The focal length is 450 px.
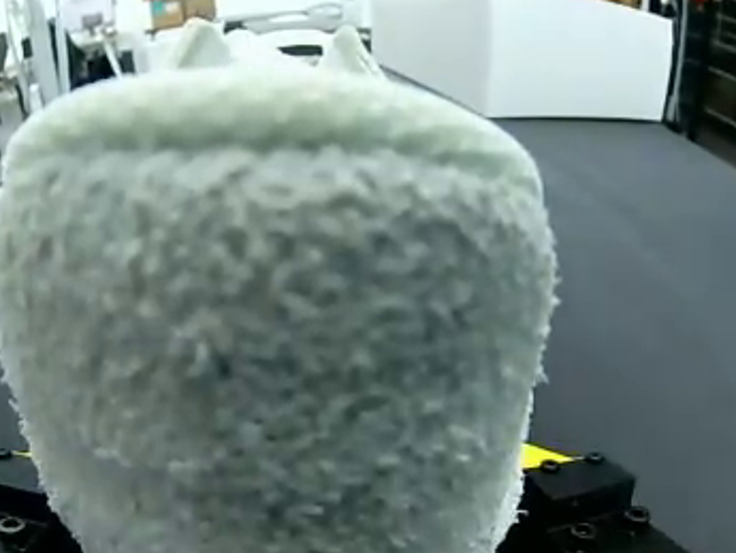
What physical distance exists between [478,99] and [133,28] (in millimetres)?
4235

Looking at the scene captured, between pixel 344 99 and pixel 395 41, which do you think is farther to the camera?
pixel 395 41

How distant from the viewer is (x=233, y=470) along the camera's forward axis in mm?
44

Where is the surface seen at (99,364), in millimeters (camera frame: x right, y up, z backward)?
(-28, -9, -41)

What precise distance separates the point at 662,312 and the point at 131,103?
0.743 feet

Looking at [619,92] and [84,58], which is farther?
[84,58]

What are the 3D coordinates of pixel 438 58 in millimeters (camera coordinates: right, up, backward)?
(91, 257, -491)

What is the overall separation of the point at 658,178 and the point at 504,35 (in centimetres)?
19.5

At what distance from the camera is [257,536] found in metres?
0.046

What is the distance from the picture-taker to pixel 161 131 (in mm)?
39

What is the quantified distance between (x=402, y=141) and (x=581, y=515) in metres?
0.074

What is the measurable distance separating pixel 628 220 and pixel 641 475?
192 mm

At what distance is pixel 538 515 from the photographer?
7.2 centimetres

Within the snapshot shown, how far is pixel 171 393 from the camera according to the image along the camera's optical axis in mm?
42

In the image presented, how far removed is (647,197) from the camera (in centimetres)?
29.6

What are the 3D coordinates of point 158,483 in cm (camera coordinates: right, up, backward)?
(-2.3, -2.4, -4.4)

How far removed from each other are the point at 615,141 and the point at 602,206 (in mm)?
183

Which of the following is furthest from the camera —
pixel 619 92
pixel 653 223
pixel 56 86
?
pixel 56 86

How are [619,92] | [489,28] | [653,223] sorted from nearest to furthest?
1. [653,223]
2. [489,28]
3. [619,92]

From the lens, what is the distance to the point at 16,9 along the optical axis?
1.272 m

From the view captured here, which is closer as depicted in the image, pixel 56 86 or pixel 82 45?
pixel 56 86

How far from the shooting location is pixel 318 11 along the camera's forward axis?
2.213m

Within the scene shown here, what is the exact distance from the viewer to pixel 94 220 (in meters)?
0.038
